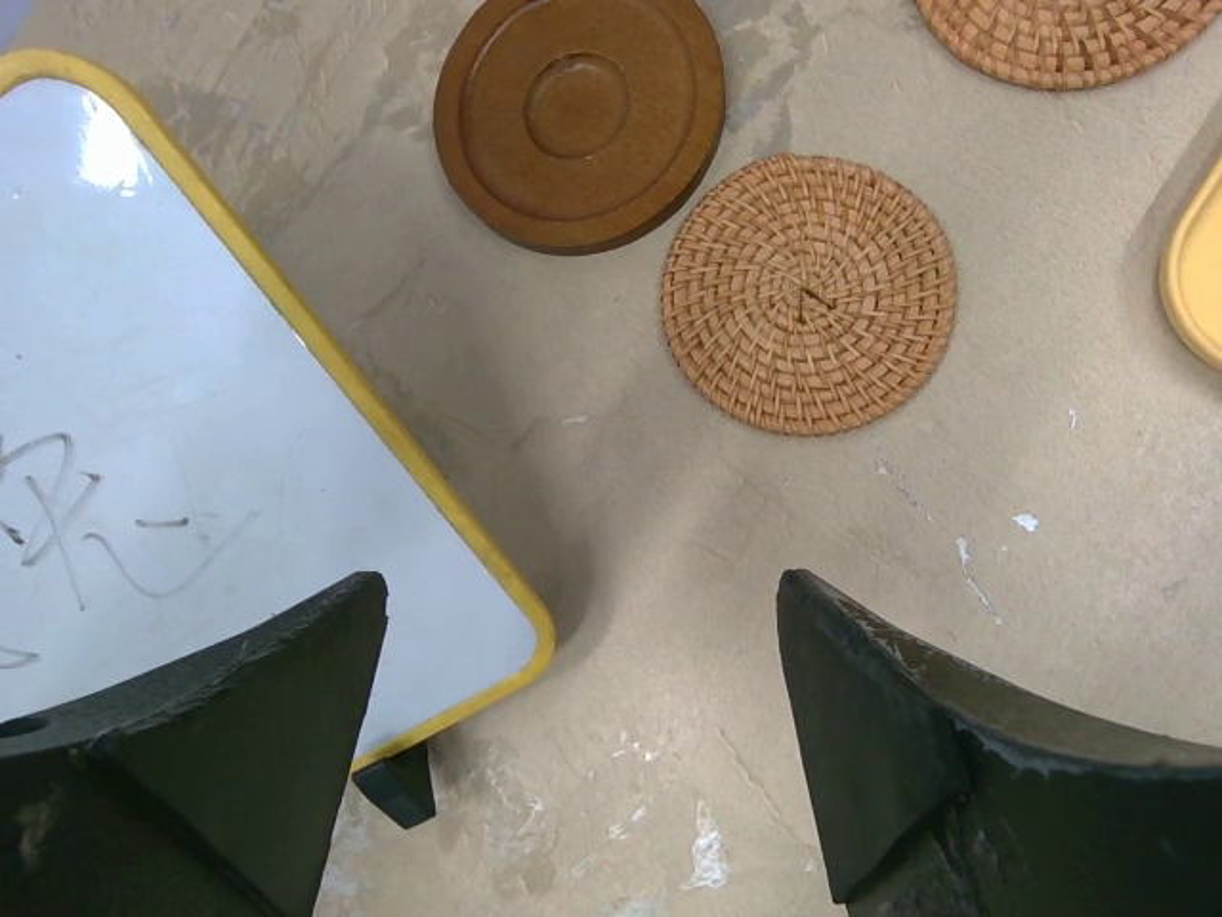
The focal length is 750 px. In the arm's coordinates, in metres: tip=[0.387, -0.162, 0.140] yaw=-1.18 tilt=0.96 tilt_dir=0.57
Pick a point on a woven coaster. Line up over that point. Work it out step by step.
Woven coaster: pixel (808, 281)
Spot straight below the gripper: (675, 569)
Offset right in the picture ≈ 0.048 m
Offset up in the picture ≈ 0.098 m
Picture right, in the arm's axes = (cos(yaw), sin(yaw)) = (cos(-1.18), sin(-1.18)) = (0.381, -0.925)
Picture up, in the arm's axes = (-sin(yaw), cos(yaw)) = (0.925, 0.381)
Move = offset right × picture right + offset up × picture up = 0.048 × (0.381, -0.925) + 0.098 × (0.925, 0.381) = (0.109, -0.007) m
New position = tip + move = (0.387, -0.162) + (0.109, -0.007) = (0.496, -0.169) m
Length of the move = √(0.109² + (-0.007)²) = 0.109 m
Lined up before the move (within 0.02 m)? 0.109 ≥ 0.02, so no
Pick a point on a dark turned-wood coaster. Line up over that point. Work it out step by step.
Dark turned-wood coaster: pixel (579, 109)
Spot straight below the gripper: (675, 569)
Offset right in the picture ≈ -0.032 m
Offset up in the picture ≈ 0.168 m
Picture right, in the arm's axes = (cos(yaw), sin(yaw)) = (cos(-1.18), sin(-1.18)) = (0.381, -0.925)
Picture up, in the arm's axes = (-sin(yaw), cos(yaw)) = (0.925, 0.381)
Move = offset right × picture right + offset up × picture up = -0.032 × (0.381, -0.925) + 0.168 × (0.925, 0.381) = (0.143, 0.094) m
New position = tip + move = (0.387, -0.162) + (0.143, 0.094) = (0.530, -0.068) m
Length of the move = √(0.143² + 0.094²) = 0.171 m
Lined up before the move (within 0.02 m)? 0.171 ≥ 0.02, so no
